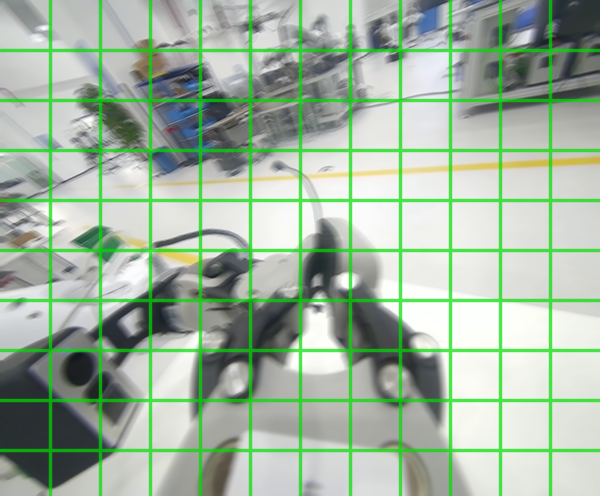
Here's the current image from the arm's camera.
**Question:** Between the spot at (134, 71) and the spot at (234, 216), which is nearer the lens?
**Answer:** the spot at (234, 216)

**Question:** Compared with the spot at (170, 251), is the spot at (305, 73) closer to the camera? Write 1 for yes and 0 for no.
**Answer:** 0

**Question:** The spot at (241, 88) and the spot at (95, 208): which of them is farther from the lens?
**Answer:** the spot at (95, 208)

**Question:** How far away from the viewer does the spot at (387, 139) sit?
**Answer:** 274cm

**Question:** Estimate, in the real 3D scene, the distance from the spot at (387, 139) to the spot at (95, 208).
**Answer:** 609cm

